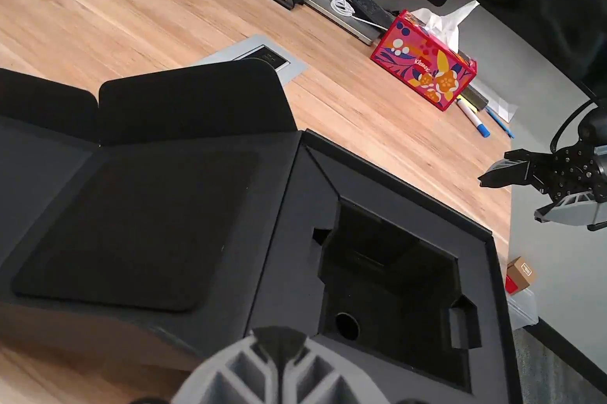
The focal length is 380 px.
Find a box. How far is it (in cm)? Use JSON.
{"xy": [407, 51], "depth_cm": 85.1}
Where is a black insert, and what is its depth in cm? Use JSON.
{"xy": [393, 300], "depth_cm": 36.7}
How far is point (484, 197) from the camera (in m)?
0.74
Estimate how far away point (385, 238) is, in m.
0.32
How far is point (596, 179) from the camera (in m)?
0.36
